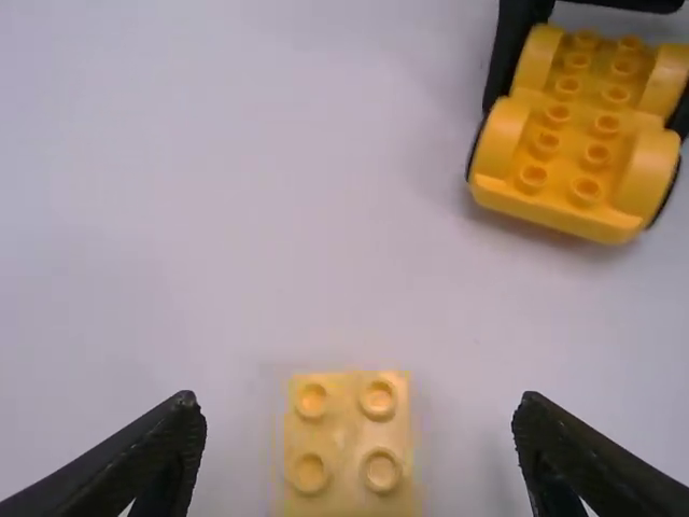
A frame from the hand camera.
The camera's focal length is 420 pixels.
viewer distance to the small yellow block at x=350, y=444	9cm
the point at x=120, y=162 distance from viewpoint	19cm
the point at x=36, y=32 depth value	26cm
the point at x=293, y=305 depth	14cm
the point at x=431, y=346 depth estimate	13cm
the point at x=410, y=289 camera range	14cm
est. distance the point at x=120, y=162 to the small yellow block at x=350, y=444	17cm
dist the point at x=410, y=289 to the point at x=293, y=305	4cm
